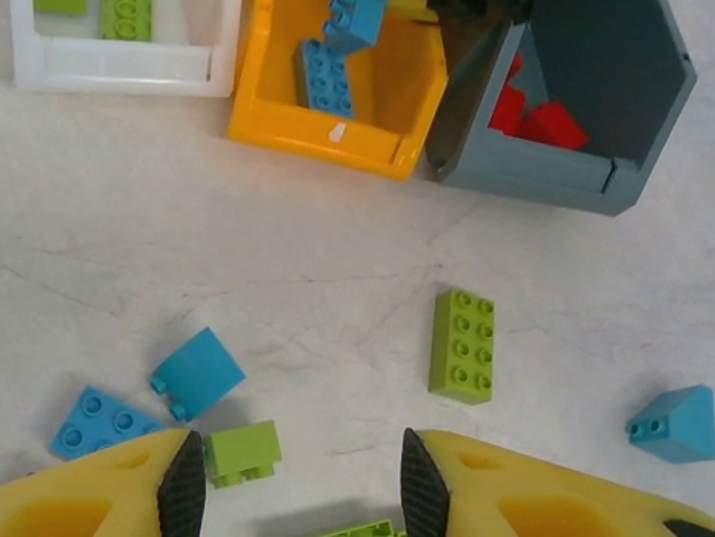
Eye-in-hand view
[request] If this photo were rotated 180 degrees, which side of the green brick at (x=463, y=345) would the cyan slope be on: right or left?
[reply] Left.
[request] To start with the leftmost of the two items in the image, which should the arm pick up, the cyan slope or the green brick at (x=463, y=345)?
[reply] The green brick.
[request] For a person standing where the camera is and facing the same way, which hand, left or right, is nearer to the white container at (x=116, y=63)?
[reply] Left.
